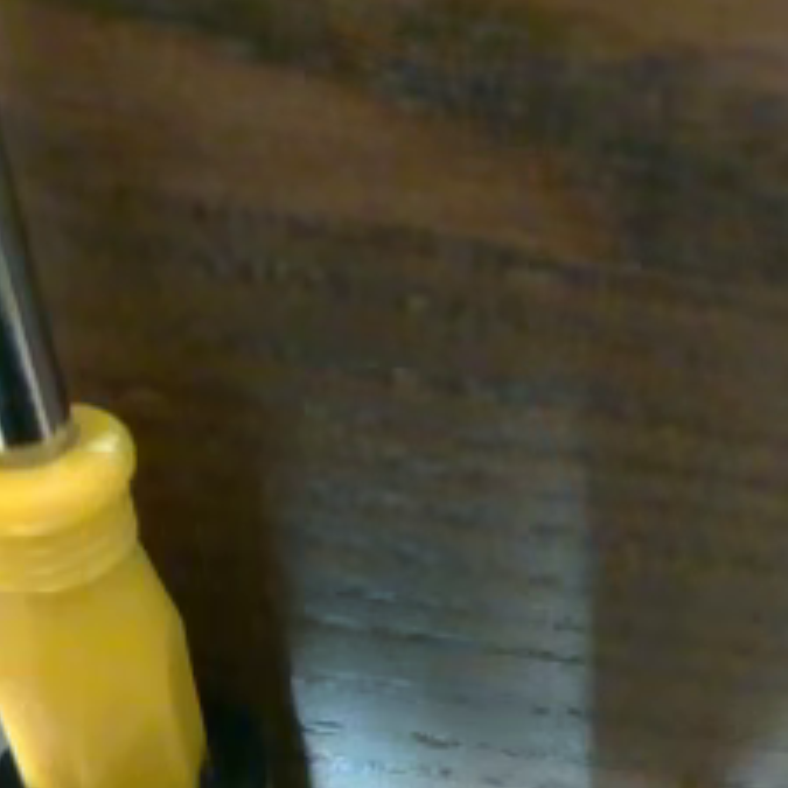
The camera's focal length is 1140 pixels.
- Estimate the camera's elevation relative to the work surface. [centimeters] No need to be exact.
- ~6 cm
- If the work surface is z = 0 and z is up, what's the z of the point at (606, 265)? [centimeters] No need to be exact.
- ~0 cm
